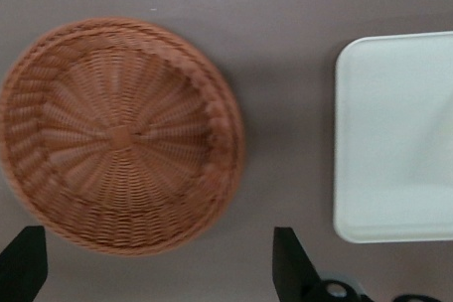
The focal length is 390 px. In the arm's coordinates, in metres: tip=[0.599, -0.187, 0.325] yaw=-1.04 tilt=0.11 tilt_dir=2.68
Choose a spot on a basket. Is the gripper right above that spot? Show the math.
Basket: at (119, 136)
Where the gripper would land: (202, 96)
Offset right in the image ~ -0.105 m
Offset up in the image ~ -0.054 m
Image right, in the arm's axes = (cos(yaw), sin(yaw)) = (cos(-1.04), sin(-1.04)) = (0.506, -0.862)
Image up, in the arm's axes = (-sin(yaw), cos(yaw)) = (0.862, 0.506)
Move = offset right * image right + offset up * image up = -0.105 * (0.506, -0.862) + (-0.054) * (0.862, 0.506) = (-0.100, 0.063) m
Goal = tip + move = (0.599, -0.187) + (-0.100, 0.063) = (0.499, -0.124) m
Distance to move = sqrt((-0.100)**2 + 0.063**2) = 0.118 m
Lined up (within 0.02 m)? 0.118 >= 0.02, so no
